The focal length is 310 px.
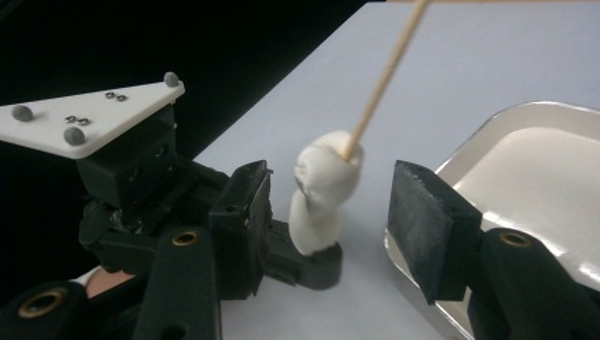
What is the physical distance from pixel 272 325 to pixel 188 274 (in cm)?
19.5

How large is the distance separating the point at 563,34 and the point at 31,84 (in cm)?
113.9

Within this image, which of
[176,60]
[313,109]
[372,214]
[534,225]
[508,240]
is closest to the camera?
[508,240]

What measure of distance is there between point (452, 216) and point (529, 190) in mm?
166

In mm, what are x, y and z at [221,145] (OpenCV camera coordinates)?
(-117, -37, 462)

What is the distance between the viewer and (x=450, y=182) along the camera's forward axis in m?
0.22

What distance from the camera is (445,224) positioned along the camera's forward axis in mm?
69

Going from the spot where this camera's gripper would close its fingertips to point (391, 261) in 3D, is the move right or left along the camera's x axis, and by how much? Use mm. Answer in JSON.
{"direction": "right", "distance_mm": 50}

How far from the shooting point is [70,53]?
2.803 ft

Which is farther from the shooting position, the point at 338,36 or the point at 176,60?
the point at 176,60

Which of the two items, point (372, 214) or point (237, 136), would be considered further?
point (237, 136)

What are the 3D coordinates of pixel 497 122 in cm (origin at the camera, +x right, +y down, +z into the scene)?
(14.1, -3.3, 21.7)

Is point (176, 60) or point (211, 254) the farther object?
point (176, 60)

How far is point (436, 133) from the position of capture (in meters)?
0.26

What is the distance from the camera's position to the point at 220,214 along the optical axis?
0.242 ft

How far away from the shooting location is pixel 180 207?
0.657 feet

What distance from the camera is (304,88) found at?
16.91 inches

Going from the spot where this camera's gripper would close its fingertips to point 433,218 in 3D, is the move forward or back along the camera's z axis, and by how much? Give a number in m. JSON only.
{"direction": "back", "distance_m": 0.038}

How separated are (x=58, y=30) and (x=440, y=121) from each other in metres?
1.02

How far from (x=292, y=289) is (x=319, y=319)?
34mm

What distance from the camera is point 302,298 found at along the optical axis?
0.758 feet

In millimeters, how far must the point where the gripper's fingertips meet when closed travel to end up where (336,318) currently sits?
135

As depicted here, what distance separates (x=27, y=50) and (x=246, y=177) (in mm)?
1069

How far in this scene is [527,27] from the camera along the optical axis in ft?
0.91

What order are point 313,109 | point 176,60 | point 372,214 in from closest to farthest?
1. point 372,214
2. point 313,109
3. point 176,60

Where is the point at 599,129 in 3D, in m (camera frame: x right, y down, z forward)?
(0.180, -0.024, 0.184)

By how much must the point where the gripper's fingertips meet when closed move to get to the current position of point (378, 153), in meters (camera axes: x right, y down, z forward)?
(0.063, -0.021, 0.167)
